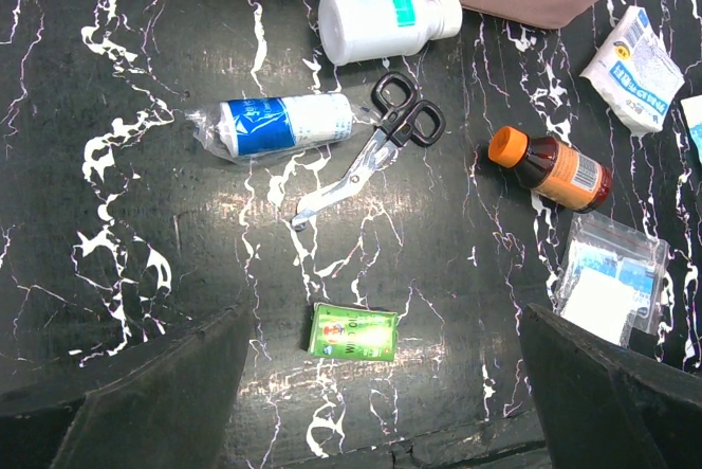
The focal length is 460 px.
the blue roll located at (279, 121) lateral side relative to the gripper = left
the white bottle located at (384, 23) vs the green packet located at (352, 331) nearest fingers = green packet
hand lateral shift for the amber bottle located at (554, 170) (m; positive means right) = +0.128
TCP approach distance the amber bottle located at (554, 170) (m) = 0.192
